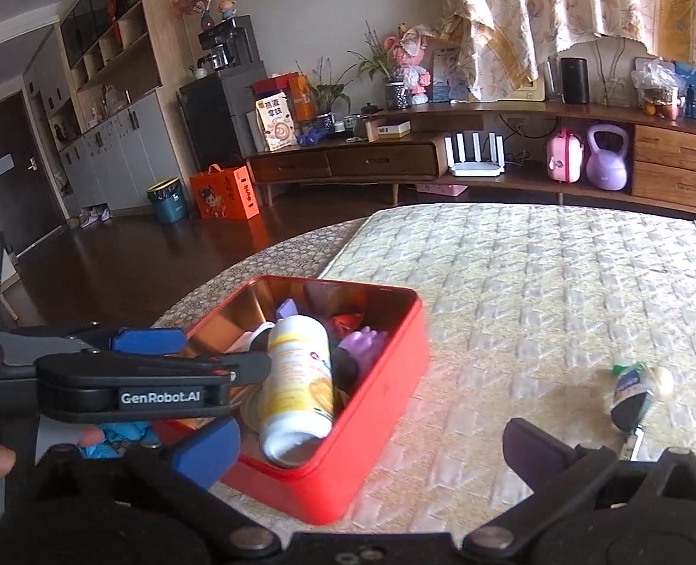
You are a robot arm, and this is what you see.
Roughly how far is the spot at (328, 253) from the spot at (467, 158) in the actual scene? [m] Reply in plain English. Looks like 1.460 metres.
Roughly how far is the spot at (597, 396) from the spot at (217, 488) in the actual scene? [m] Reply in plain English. Looks like 0.294 metres.
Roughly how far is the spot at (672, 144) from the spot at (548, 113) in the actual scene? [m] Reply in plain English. Looks like 0.516 metres.
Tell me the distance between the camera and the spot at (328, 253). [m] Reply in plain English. Looks like 0.573 metres.
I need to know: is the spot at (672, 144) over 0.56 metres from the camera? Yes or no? yes
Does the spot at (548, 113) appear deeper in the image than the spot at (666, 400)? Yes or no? yes
